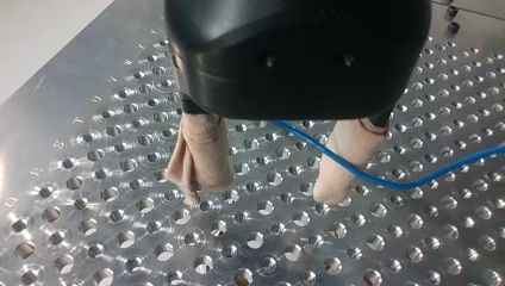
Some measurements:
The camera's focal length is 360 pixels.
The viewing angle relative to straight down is 40 deg.
